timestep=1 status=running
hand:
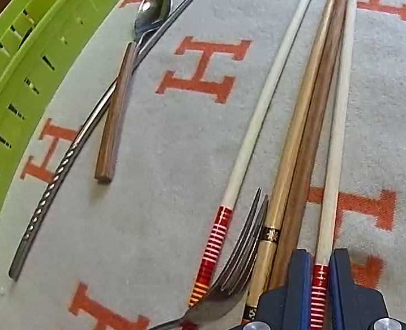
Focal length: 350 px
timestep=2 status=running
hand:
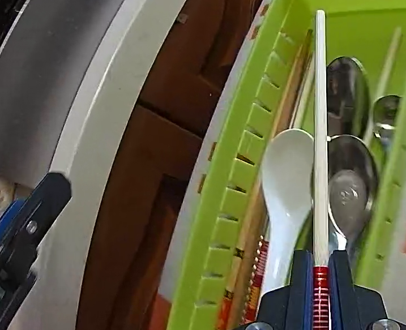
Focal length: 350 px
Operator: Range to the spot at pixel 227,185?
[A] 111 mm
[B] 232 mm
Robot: B
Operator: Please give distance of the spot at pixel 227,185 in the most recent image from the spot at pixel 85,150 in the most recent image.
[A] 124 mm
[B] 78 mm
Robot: A
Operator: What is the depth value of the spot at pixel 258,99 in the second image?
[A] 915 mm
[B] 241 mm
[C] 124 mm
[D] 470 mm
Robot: B
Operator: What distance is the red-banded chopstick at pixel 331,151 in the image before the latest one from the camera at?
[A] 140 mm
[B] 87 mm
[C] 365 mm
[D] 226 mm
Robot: A
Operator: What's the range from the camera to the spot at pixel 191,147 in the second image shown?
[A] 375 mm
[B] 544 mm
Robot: A
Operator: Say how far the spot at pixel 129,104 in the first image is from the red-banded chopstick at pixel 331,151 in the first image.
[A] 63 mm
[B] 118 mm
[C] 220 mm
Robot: B
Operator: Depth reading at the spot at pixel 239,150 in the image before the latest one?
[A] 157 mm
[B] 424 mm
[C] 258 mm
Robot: A
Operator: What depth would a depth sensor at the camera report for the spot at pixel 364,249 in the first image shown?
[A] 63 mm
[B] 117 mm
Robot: B
